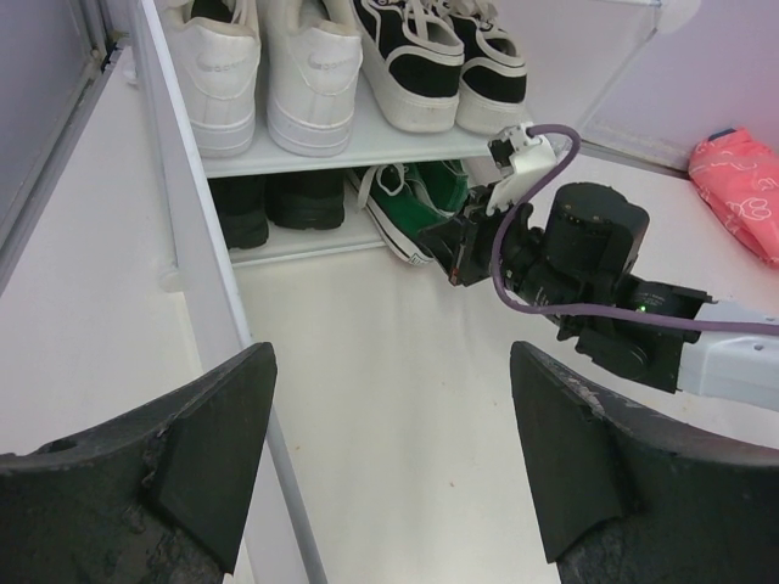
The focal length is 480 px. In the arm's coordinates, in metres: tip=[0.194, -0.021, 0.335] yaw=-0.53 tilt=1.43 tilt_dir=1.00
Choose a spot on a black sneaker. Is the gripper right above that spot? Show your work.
Black sneaker: at (304, 200)
Where the gripper would land: (290, 497)
Gap right in the image ≈ -0.020 m (measured in the arm's xy plane; from this camera angle, the point appears right of the landing spot)
Gap up in the image ≈ 0.283 m
Image right, in the arm's axes = (cos(yaw), sin(yaw)) = (cos(-0.53), sin(-0.53)) = (0.863, -0.506)
Image up, in the arm's axes = (-sin(yaw), cos(yaw)) = (0.506, 0.863)
Move = gap right · image right + gap up · image up = -0.020 · (0.863, -0.506) + 0.283 · (0.506, 0.863) = (0.126, 0.254) m
New position = tip + move = (0.194, -0.021) + (0.126, 0.254) = (0.320, 0.233) m
Length of the move = √(0.126² + 0.254²) = 0.284 m
Lined up (within 0.02 m)? 0.284 ≥ 0.02, so no
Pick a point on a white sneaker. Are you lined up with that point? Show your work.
White sneaker: at (314, 51)
Where the gripper would land: (290, 497)
Gap right in the image ≈ -0.033 m (measured in the arm's xy plane; from this camera angle, the point appears right of the landing spot)
Gap up in the image ≈ 0.264 m
Image right, in the arm's axes = (cos(yaw), sin(yaw)) = (cos(-0.53), sin(-0.53)) = (0.863, -0.506)
Image up, in the arm's axes = (-sin(yaw), cos(yaw)) = (0.506, 0.863)
Move = gap right · image right + gap up · image up = -0.033 · (0.863, -0.506) + 0.264 · (0.506, 0.863) = (0.105, 0.245) m
New position = tip + move = (0.194, -0.021) + (0.105, 0.245) = (0.299, 0.224) m
Length of the move = √(0.105² + 0.245²) = 0.267 m
Lined up (within 0.02 m)? 0.267 ≥ 0.02, so no
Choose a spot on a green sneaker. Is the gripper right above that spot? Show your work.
Green sneaker: at (391, 189)
Where the gripper would land: (290, 497)
Gap right in the image ≈ 0.075 m
Gap up in the image ≈ 0.322 m
Image right, in the arm's axes = (cos(yaw), sin(yaw)) = (cos(-0.53), sin(-0.53)) = (0.863, -0.506)
Image up, in the arm's axes = (-sin(yaw), cos(yaw)) = (0.506, 0.863)
Move = gap right · image right + gap up · image up = 0.075 · (0.863, -0.506) + 0.322 · (0.506, 0.863) = (0.228, 0.240) m
New position = tip + move = (0.194, -0.021) + (0.228, 0.240) = (0.422, 0.219) m
Length of the move = √(0.228² + 0.240²) = 0.331 m
Lined up (within 0.02 m)? 0.331 ≥ 0.02, so no
